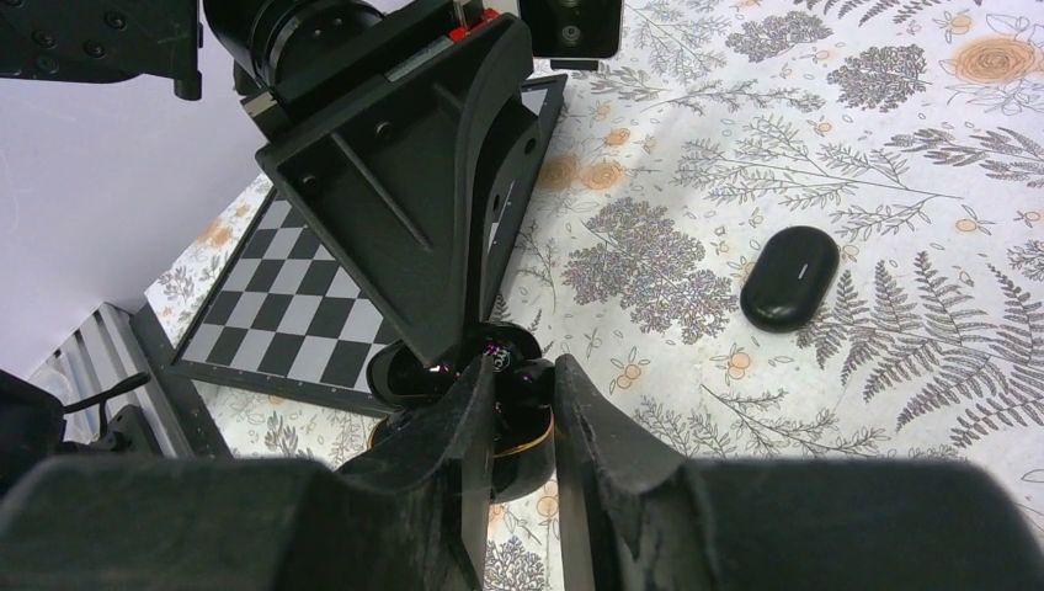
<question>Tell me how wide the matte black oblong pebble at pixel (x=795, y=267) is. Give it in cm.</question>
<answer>Width-wise, the matte black oblong pebble at pixel (x=795, y=267) comes in at 4 cm.</answer>
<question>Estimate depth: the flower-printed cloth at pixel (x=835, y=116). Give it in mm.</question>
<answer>The camera is separated from the flower-printed cloth at pixel (x=835, y=116) by 352 mm.</answer>
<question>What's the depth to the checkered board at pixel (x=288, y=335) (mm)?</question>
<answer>From the viewpoint of this photo, the checkered board at pixel (x=288, y=335) is 430 mm away.</answer>
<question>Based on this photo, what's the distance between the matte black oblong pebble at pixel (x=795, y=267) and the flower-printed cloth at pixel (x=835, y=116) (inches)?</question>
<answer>A string stretched from the matte black oblong pebble at pixel (x=795, y=267) to the flower-printed cloth at pixel (x=835, y=116) would measure 5 in.</answer>
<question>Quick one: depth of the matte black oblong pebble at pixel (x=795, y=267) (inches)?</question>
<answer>Looking through the camera, the matte black oblong pebble at pixel (x=795, y=267) is about 11 in away.</answer>
